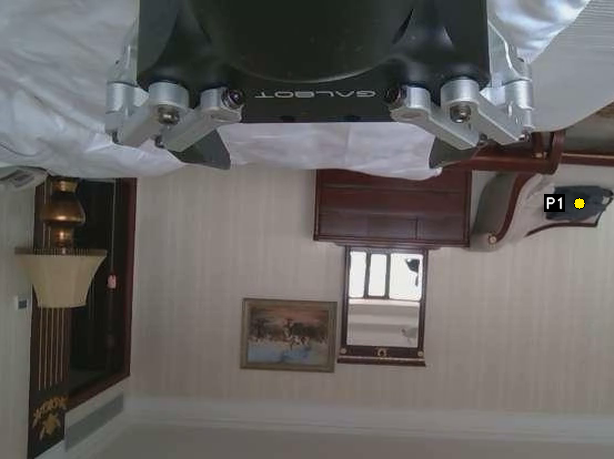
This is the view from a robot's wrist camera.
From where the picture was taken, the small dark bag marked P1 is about ten feet away.
